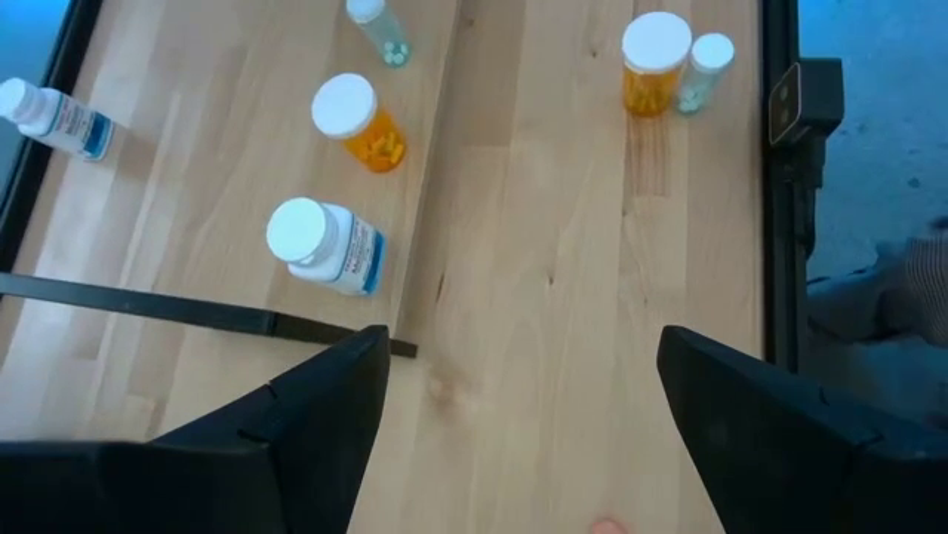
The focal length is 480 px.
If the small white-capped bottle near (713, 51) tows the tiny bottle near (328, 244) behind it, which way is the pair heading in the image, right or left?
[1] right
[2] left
1
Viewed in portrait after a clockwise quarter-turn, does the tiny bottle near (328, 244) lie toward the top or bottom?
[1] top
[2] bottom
1
